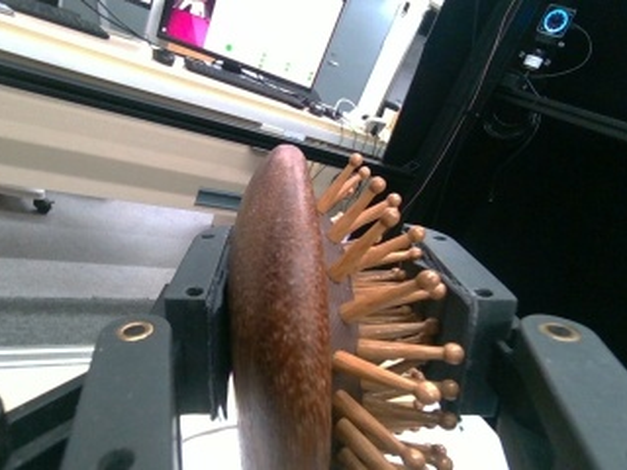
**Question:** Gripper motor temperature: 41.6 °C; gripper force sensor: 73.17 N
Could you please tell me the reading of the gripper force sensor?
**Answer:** The gripper force sensor reads 73.17 N.

**Question:** closest to cam between the spot at [292, 386] and the spot at [422, 220]?
**Answer:** The spot at [292, 386]

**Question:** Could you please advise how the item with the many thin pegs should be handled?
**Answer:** Grip it by its smooth, solid body with moderate force, and avoid pressing sideways on the thin pegs so they don't bend or snap.

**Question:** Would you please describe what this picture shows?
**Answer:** A brown wooden brush with ball-tipped wooden bristles is held between dark gripper jaws, with a desk carrying a monitor and keyboard in the background.

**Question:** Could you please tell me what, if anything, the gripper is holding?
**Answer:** A wooden hairbrush

